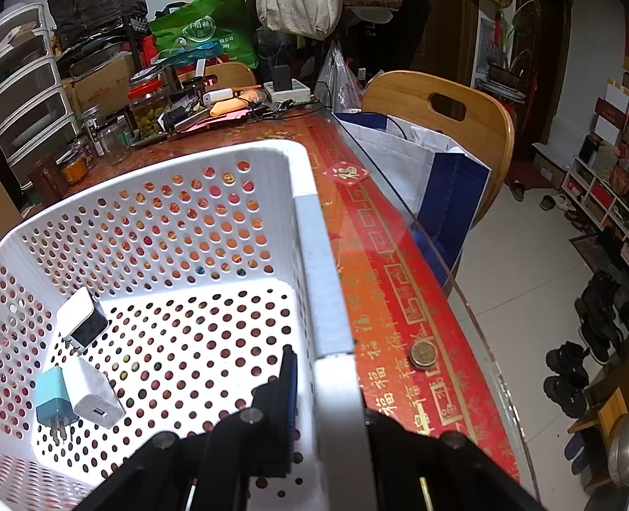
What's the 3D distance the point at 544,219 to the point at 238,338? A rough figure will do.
2.08m
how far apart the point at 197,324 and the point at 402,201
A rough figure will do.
0.25m
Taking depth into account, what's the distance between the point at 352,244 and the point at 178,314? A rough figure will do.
0.17m
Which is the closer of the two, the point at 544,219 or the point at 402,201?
the point at 402,201
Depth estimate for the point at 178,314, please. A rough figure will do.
0.21m
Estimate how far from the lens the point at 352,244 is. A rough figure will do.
0.27m
